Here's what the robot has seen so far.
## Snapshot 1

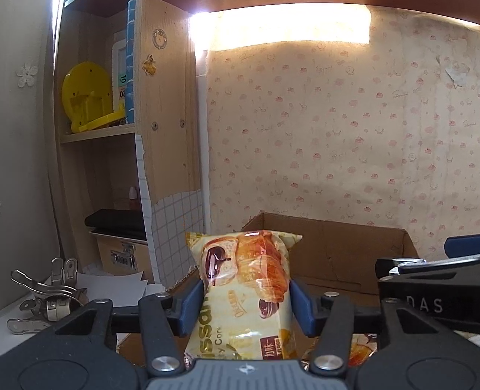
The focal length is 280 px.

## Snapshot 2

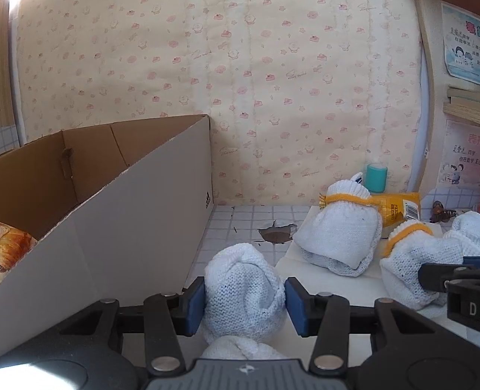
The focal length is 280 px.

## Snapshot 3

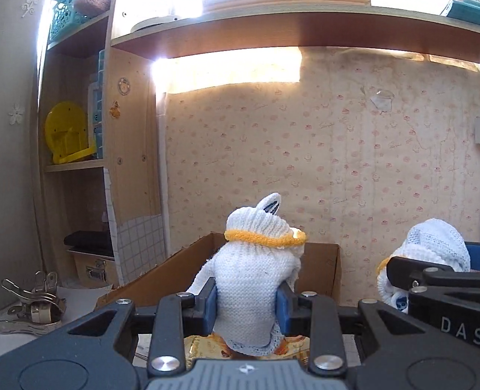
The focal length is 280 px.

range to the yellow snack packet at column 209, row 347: 24.8 cm
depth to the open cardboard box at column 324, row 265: 42.7 cm
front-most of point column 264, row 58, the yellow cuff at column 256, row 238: the yellow cuff at column 256, row 238
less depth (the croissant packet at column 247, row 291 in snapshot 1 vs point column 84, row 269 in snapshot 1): the croissant packet at column 247, row 291 in snapshot 1
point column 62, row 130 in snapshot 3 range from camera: 45.1 cm
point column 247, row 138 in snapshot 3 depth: 44.9 cm
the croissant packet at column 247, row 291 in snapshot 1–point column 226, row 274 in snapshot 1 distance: 1.4 cm
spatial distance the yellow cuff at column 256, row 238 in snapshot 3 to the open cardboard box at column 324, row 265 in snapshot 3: 32.4 cm
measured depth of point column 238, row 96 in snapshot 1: 39.8 cm
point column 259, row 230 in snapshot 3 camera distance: 14.7 cm
